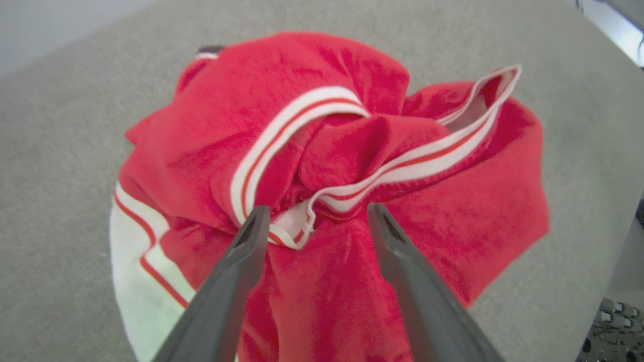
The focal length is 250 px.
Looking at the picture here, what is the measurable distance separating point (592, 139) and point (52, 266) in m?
0.463

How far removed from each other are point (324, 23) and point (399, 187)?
19.0cm

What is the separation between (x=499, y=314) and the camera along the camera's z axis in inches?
6.58

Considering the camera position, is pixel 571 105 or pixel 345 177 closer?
pixel 345 177

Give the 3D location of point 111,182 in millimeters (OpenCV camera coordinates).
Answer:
(-149, 6, 170)

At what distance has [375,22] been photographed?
0.819 feet

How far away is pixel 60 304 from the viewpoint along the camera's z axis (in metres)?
0.139

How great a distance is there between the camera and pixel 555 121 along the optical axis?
0.229 meters

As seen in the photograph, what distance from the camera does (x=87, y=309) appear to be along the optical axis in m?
0.139

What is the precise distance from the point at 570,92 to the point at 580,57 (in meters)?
0.074

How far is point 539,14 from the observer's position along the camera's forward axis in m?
0.295

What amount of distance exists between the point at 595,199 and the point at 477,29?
20.4 centimetres

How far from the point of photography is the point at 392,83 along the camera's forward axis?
158 mm

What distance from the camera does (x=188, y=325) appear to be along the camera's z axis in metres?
0.055

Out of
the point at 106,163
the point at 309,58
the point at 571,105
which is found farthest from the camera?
the point at 571,105

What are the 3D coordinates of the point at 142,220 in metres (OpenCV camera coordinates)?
(-0.107, 0.028, 0.145)

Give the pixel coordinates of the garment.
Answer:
(327, 165)

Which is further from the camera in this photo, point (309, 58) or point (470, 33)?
point (470, 33)
